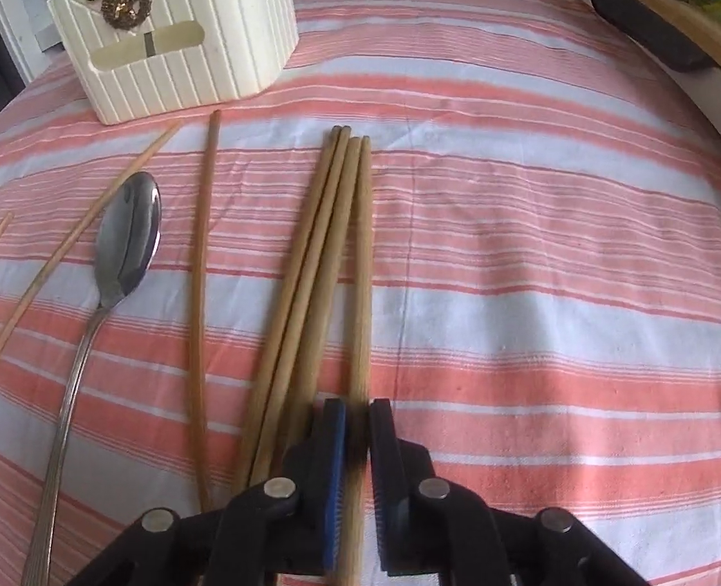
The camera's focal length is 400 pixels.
**Which one's further back, the spot at (34, 180) or the spot at (640, 246)?**
spot at (34, 180)

**How much depth separates the spot at (355, 316) from the spot at (163, 170), in millimeters?**
58

**Give the range difference of the spot at (587, 239) relative to the spot at (501, 440). I need it in millimeters.**
43

**Range to the spot at (96, 460), in millimeters?**
116

**distance the spot at (163, 170) and the spot at (640, 246)
I need it in millimeters.**
256

